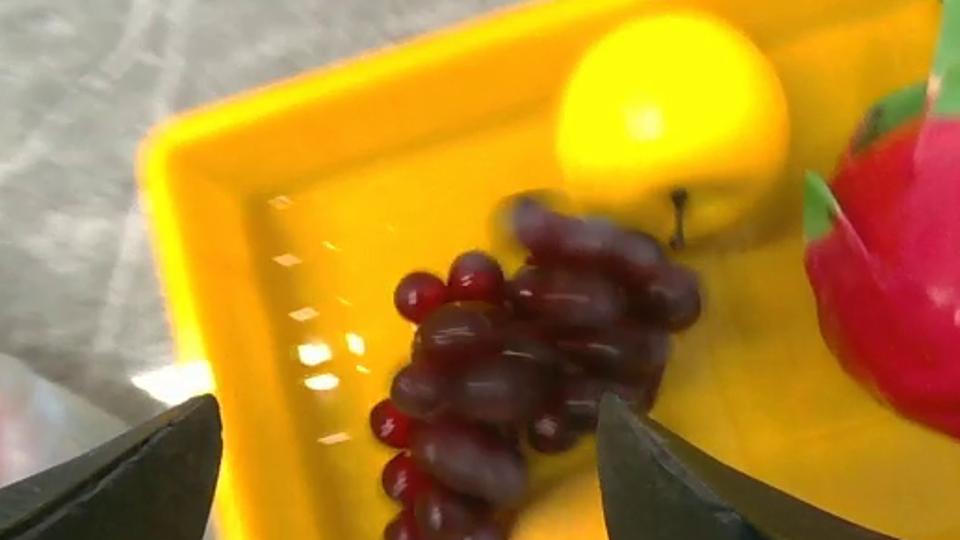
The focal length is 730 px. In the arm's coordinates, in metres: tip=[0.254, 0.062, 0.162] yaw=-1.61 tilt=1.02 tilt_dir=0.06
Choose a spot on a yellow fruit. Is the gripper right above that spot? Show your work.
Yellow fruit: pixel (671, 117)
Going straight down, the gripper lands at: (461, 421)
Gap right in the picture ~ 0.069 m
Gap up in the picture ~ 0.097 m
Picture right, in the arm's axes = (cos(yaw), sin(yaw)) = (cos(-1.61), sin(-1.61)) = (-0.039, -0.999)
Picture up, in the arm's axes = (-sin(yaw), cos(yaw)) = (0.999, -0.039)
Move = gap right * picture right + gap up * picture up = 0.069 * (-0.039, -0.999) + 0.097 * (0.999, -0.039) = (0.094, -0.073) m
Target = tip + move = (0.254, 0.062) + (0.094, -0.073) = (0.348, -0.011) m
Distance to move = sqrt(0.094**2 + (-0.073)**2) = 0.119 m
Lined up (within 0.02 m)? 0.119 >= 0.02, so no
